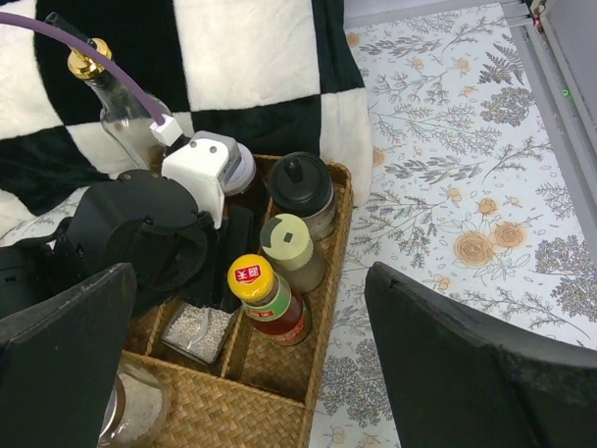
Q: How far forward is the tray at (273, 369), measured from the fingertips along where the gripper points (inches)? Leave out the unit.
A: 3.4
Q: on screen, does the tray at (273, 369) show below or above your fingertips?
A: below
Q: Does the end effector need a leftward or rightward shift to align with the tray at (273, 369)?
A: right
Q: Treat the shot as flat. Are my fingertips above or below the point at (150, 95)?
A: below
